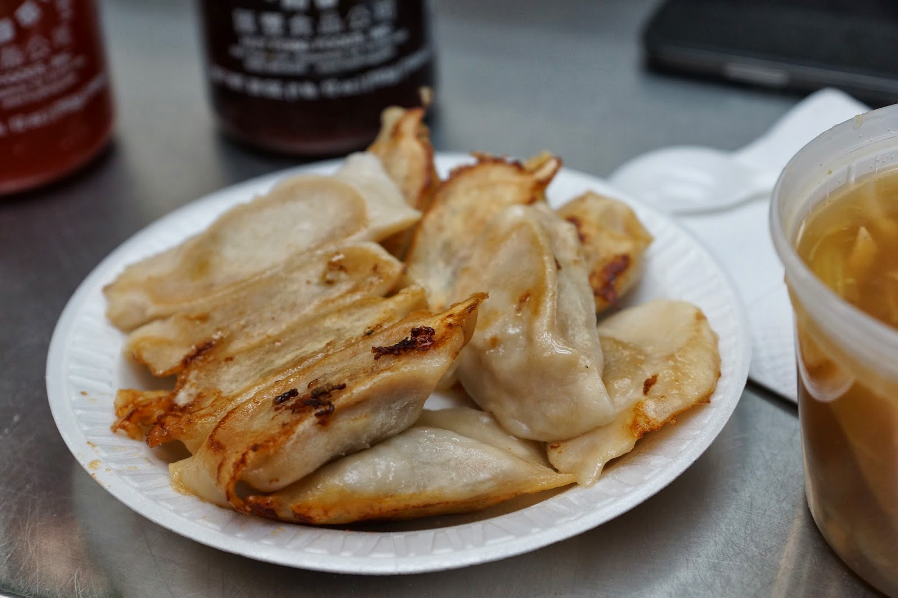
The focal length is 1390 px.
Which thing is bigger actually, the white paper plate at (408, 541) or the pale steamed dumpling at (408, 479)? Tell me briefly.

Probably the white paper plate.

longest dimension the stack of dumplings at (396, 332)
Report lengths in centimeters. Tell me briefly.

Best guess, 15.0 cm.

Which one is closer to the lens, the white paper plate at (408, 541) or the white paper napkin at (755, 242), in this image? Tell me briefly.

Looks like the white paper plate.

